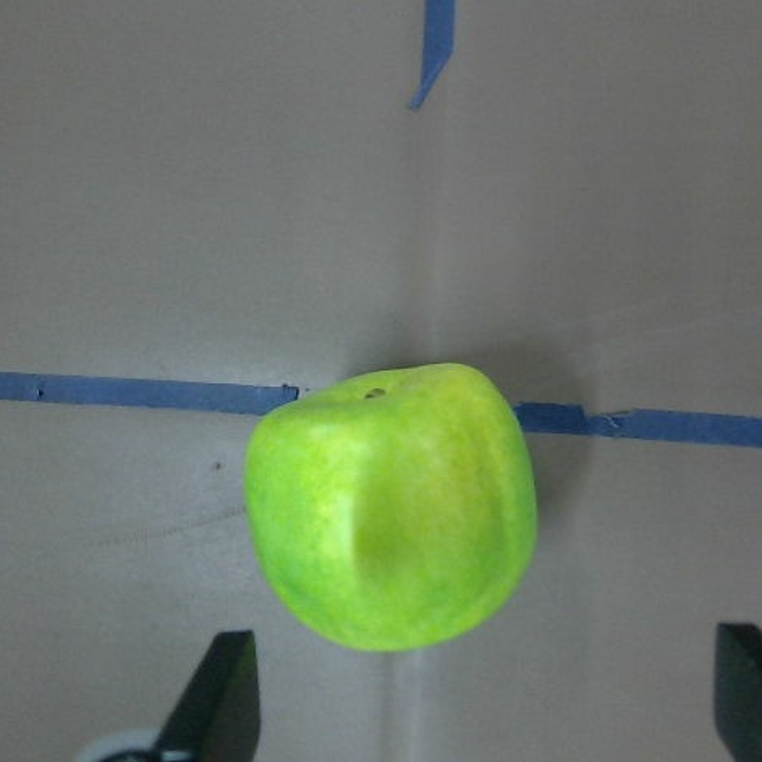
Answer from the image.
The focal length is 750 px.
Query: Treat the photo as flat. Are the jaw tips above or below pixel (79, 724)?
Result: The jaw tips appear above pixel (79, 724) in the photo.
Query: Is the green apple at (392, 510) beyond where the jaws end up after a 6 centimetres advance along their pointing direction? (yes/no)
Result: No
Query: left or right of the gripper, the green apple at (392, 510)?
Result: Left, as far as I can tell.
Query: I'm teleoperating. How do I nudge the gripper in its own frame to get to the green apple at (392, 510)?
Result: Move 2.0 centimetres to the left, 2.2 centimetres up and 2.4 centimetres forward.
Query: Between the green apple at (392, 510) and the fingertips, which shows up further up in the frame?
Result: The green apple at (392, 510) is further up in the frame.
